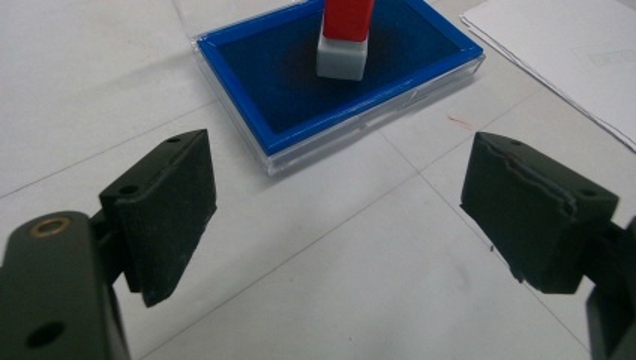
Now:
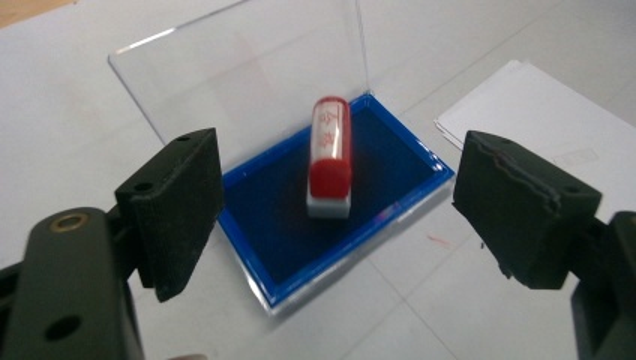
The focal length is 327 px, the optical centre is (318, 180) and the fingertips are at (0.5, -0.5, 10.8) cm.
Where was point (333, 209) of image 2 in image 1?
[347, 57]
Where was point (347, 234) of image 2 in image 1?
[359, 95]
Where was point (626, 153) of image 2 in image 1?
out of view
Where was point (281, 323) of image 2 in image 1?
[277, 182]
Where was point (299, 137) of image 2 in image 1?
[313, 3]
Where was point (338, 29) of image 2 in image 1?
out of view
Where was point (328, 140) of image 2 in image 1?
out of view
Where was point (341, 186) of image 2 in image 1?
[358, 28]
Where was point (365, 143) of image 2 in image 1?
[385, 19]
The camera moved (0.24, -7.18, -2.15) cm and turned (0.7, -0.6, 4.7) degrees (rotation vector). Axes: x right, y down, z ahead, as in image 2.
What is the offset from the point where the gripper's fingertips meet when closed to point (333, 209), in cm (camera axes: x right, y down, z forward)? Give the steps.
Match in image 1: (347, 57)
Lens distortion: small
Without the rotation = (347, 57) rotated by (-0.7, 0.6, -4.7) degrees = (340, 59)
Parallax in y = 59 - 209 = -150 px
Pixels from centre = 59 - 180 = -121 px
Depth = (focal length × move down - pixels from centre × move ahead) / parallax = (327 × (-7.18) - (-121) × (-2.15)) / (-150) = (-2347.86 - 260.15) / (-150) = -2608.01 / (-150) = 17.4 cm
Right of the camera = (x - centre x) × depth / focal length = (333 - 318) × 17.4 / 327 = 0.8 cm
Down from the camera = (y - centre y) × depth / focal length = (209 - 180) × 17.4 / 327 = 1.5 cm
Offset = (right, down, depth) - fingertips = (0.8, 1.5, 17.4) - (0.5, -0.5, 10.8) = (0.3, 2.0, 6.6) cm
Between the fingers? no
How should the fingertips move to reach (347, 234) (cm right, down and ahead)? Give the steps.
Match in image 1: (359, 95)
Lens distortion: small
Without the rotation = (359, 95) rotated by (-0.7, 0.6, -4.7) degrees = (355, 96)
Parallax in y = 96 - 234 = -138 px
Pixels from centre = 96 - 180 = -84 px
Depth = (focal length × move down - pixels from centre × move ahead) / parallax = (327 × (-7.18) - (-84) × (-2.15)) / (-138) = (-2347.86 - 180.6) / (-138) = -2528.46 / (-138) = 18.3 cm
Right of the camera = (x - centre x) × depth / focal length = (347 - 318) × 18.3 / 327 = 1.6 cm
Down from the camera = (y - centre y) × depth / focal length = (234 - 180) × 18.3 / 327 = 3.0 cm
Offset = (right, down, depth) - fingertips = (1.6, 3.0, 18.3) - (0.5, -0.5, 10.8) = (1.1, 3.5, 7.5) cm
Between the fingers? no
